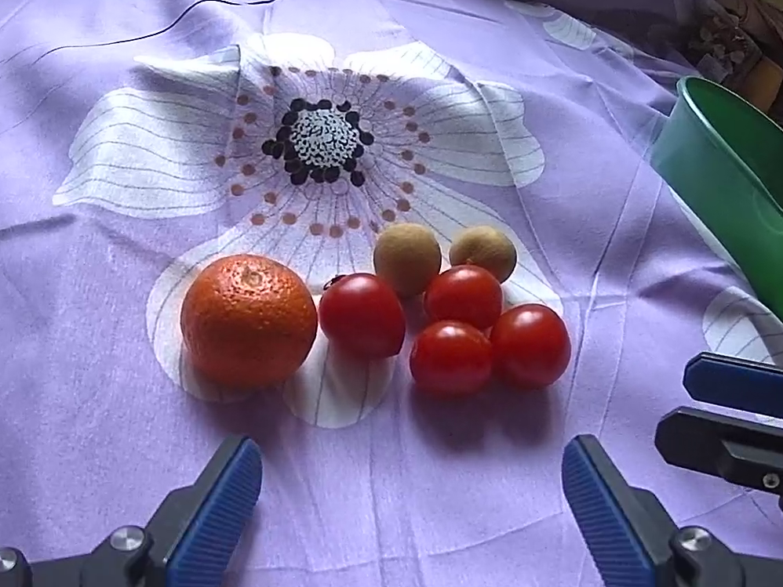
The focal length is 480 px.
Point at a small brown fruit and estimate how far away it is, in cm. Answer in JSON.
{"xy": [484, 248], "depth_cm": 18.6}
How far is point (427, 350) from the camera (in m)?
0.154
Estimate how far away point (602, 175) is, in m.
0.238
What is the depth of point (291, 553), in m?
0.111
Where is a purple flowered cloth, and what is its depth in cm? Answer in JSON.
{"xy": [406, 584], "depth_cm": 11.3}
